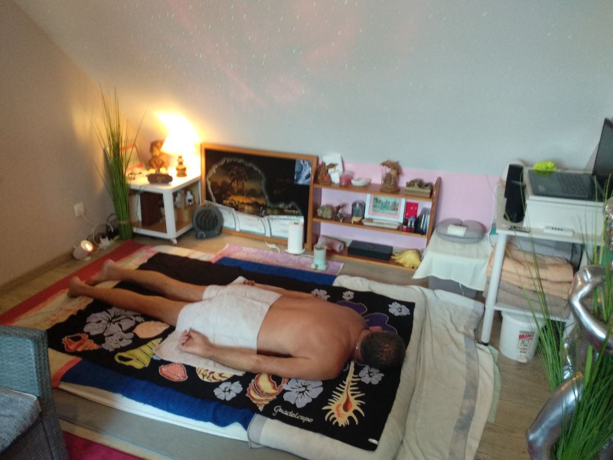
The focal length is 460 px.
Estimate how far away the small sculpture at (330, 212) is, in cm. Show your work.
Endpoints: (316, 211), (338, 212)
Real size ≈ 16.2 cm
Size in the image = √((338 - 316)² + (212 - 211)²) = 22 px
Depth = focal length · real size / size in the image = 460 · 16.2 / 22 = 338.7 cm
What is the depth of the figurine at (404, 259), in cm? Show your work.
Endpoints: (391, 256), (421, 260)
Real size ≈ 20.6 cm
Size in the image = √((421 - 391)² + (260 - 256)²) = 30 px
Depth = focal length · real size / size in the image = 460 · 20.6 / 30 = 315.9 cm
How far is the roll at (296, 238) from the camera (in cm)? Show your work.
Endpoints: (295, 221), (295, 254)
Real size ≈ 24.8 cm
Size in the image = 254 - 221 = 33 px
Depth = focal length · real size / size in the image = 460 · 24.8 / 33 = 345.7 cm
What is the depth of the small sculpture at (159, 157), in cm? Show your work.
Endpoints: (158, 140), (158, 171)
Real size ≈ 26.2 cm
Size in the image = 171 - 140 = 31 px
Depth = focal length · real size / size in the image = 460 · 26.2 / 31 = 388.8 cm
